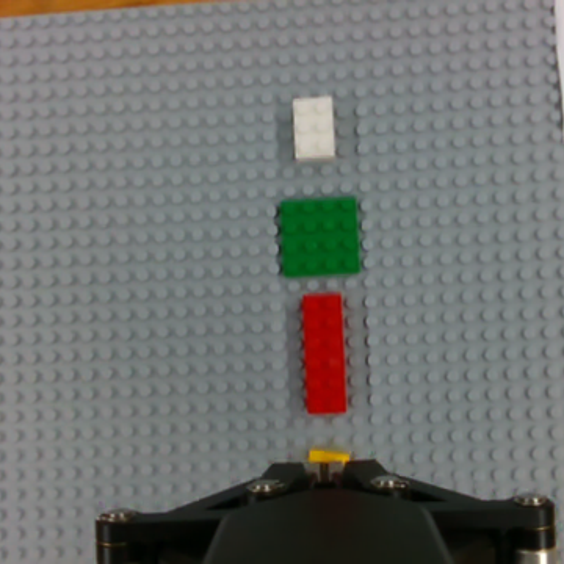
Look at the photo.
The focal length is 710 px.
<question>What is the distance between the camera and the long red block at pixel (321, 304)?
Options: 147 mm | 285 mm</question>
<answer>285 mm</answer>
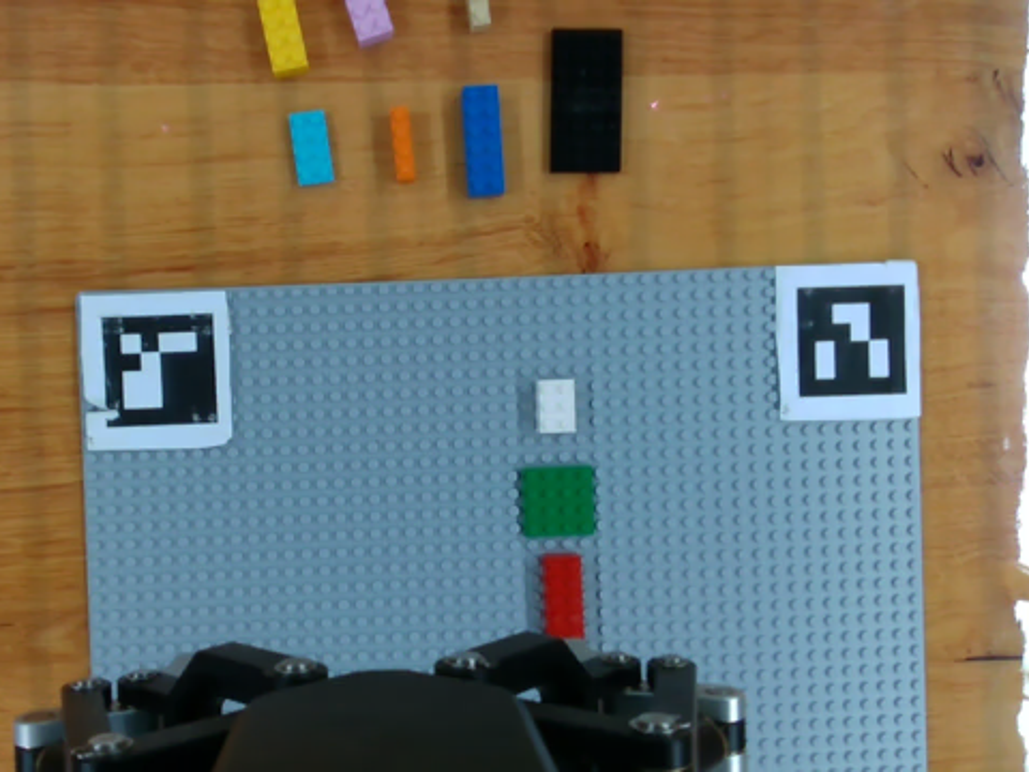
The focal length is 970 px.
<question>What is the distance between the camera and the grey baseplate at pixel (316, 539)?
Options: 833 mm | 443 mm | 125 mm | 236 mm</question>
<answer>443 mm</answer>
